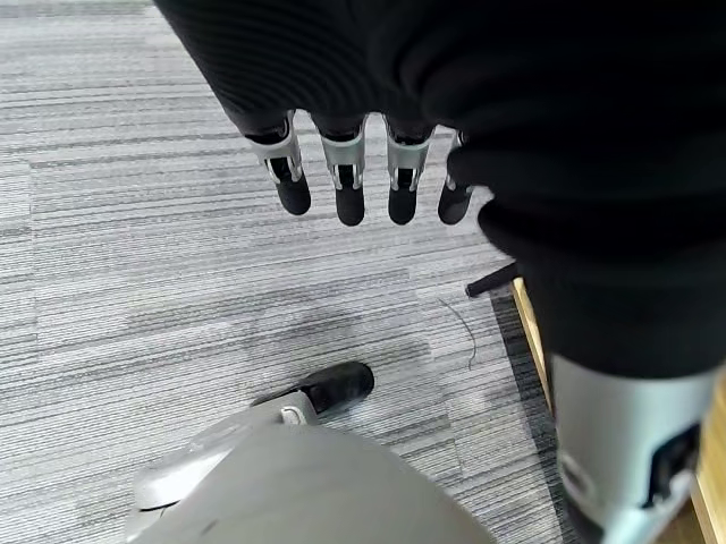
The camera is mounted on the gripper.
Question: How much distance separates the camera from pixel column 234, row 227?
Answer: Approximately 0.579m.

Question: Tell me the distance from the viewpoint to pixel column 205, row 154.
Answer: Looks like 0.594m.

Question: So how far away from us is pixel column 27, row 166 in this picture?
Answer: It's about 0.533m away.

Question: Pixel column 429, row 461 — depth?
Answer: I'd say 0.565m.

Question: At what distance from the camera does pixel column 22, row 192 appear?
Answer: It's 0.525m away.

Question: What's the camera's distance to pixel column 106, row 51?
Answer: Roughly 0.593m from the viewpoint.

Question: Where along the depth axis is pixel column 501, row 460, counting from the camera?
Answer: Roughly 0.590m.

